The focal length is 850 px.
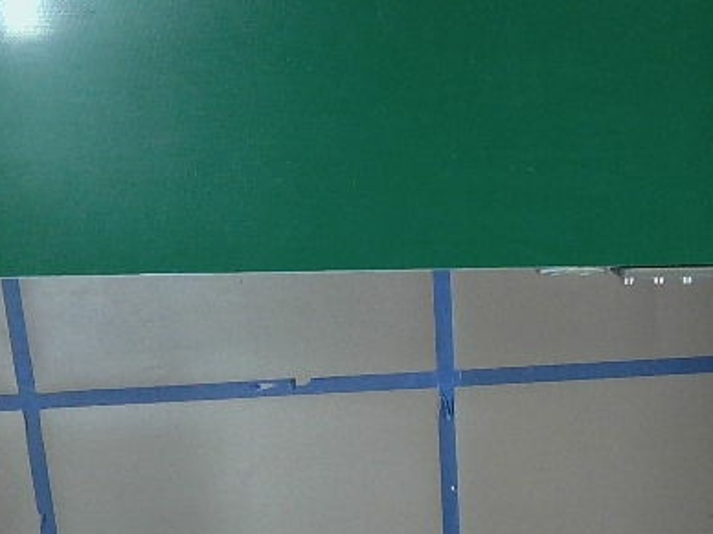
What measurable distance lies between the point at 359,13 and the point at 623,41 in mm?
122

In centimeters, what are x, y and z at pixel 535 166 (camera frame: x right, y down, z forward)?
(8.4, -4.8, 40.0)

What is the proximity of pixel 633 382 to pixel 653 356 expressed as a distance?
0.75 inches

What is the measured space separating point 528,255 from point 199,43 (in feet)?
0.600

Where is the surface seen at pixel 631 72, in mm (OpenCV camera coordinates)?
(127, -90, 391)

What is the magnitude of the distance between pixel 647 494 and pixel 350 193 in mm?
261

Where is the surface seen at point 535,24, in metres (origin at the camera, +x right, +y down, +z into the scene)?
(0.082, -0.111, 0.392)

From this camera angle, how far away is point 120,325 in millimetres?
505

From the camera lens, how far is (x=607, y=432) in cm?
49.1

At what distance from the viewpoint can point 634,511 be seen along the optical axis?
49.8 cm

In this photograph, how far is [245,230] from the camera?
0.417 m

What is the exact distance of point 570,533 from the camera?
50.4 centimetres

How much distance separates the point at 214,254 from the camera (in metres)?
0.419

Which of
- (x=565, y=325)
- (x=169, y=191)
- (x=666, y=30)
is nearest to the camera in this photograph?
(x=666, y=30)

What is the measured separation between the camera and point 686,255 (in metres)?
0.399

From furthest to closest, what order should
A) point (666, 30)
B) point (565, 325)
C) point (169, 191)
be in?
point (565, 325)
point (169, 191)
point (666, 30)

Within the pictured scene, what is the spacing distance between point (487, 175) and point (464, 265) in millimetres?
44

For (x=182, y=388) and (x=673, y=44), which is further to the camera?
(x=182, y=388)

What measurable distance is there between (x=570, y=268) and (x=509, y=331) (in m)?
0.087

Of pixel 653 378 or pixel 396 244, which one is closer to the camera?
pixel 396 244

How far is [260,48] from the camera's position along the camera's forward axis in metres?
0.405

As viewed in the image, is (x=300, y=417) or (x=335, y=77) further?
(x=300, y=417)

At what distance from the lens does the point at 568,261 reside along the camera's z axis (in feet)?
1.327
